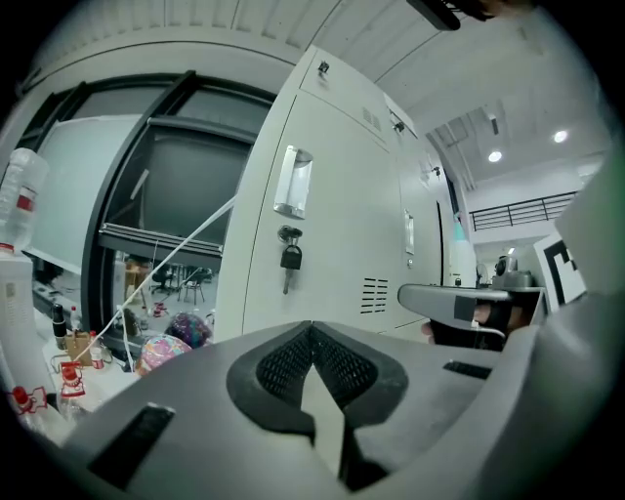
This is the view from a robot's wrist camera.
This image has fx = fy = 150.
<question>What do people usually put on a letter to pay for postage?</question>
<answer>A stamp</answer>
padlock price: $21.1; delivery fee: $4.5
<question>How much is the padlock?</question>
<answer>$21.1</answer>
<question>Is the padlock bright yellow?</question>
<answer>No, it's black</answer>
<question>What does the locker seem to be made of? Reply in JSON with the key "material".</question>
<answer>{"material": "metal"}</answer>
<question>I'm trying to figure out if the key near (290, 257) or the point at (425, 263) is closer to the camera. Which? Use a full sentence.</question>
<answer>From the camera's viewpoint, the closer of the key near (290, 257) and the point at (425, 263) is the key near (290, 257).</answer>
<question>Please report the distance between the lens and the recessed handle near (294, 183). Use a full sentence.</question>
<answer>The depth of the recessed handle near (294, 183) is 18.6 centimeters.</answer>
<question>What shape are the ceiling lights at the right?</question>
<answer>Round</answer>
